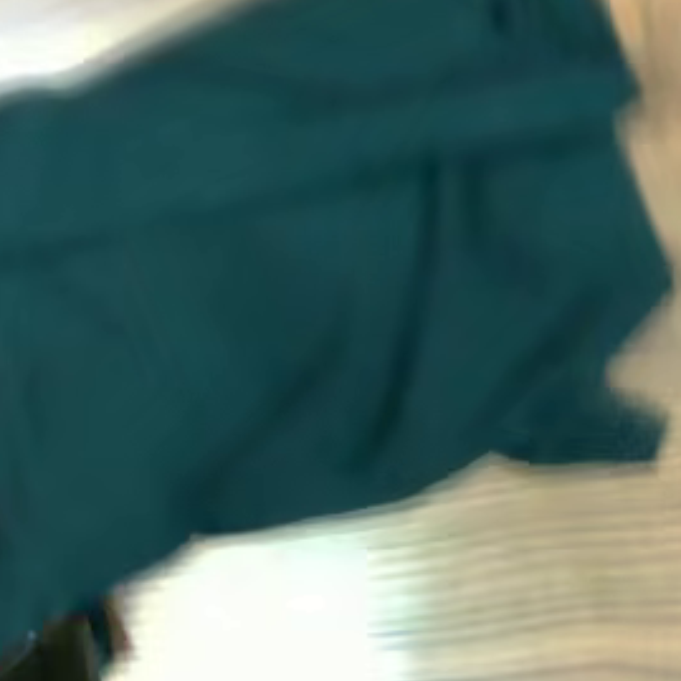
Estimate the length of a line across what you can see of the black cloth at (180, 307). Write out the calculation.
Real size ≈ 26.4 cm
Endpoints: (94, 78), (261, 524)
Apparent size = √((261 - 94)² + (524 - 78)²) = 476 px
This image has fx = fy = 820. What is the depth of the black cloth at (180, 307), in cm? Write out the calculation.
Distance = focal length · real size / apparent size = 820 · 26.4 / 476 = 45.5 cm
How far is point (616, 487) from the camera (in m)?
0.401
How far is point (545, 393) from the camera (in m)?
0.405
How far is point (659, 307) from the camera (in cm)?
39.1
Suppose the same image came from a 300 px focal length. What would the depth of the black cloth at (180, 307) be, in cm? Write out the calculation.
Distance = focal length · real size / apparent size = 300 · 26.4 / 476 = 16.6 cm
